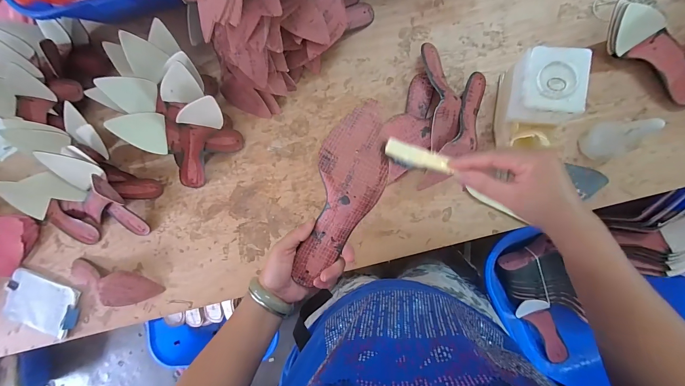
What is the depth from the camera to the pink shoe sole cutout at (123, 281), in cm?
71.3
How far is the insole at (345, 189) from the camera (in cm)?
36.2
